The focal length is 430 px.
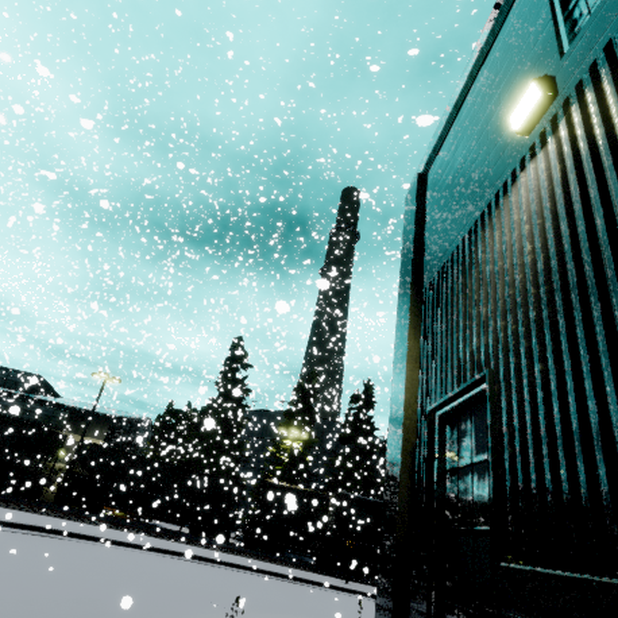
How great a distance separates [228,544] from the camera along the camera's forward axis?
31.9 m

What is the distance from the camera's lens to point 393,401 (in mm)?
6594

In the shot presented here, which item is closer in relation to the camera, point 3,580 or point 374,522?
point 3,580

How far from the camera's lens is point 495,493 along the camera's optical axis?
3690mm

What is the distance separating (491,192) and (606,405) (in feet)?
9.64

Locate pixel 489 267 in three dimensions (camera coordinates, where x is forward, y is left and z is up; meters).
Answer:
(4.67, -1.85, 0.45)

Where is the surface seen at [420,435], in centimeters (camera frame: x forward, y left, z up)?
(576, -139, -159)

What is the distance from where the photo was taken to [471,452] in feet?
15.2

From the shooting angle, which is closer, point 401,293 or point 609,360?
point 609,360

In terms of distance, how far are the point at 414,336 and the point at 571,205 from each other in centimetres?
332

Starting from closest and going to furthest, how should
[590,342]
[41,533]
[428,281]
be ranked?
[590,342], [428,281], [41,533]

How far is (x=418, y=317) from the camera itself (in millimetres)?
6665

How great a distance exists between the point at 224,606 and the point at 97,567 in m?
3.86

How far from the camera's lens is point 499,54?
554 cm

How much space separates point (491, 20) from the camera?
567cm

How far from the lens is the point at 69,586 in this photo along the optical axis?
8.85 m

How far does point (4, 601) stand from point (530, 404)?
8.29 meters

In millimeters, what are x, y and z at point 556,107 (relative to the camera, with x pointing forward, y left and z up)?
(3929, -2157, 1787)

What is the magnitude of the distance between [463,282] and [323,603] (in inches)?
626

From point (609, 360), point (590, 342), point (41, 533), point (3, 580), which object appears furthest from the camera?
point (41, 533)

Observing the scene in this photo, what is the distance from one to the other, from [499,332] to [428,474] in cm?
199

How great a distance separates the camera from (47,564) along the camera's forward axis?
1048cm
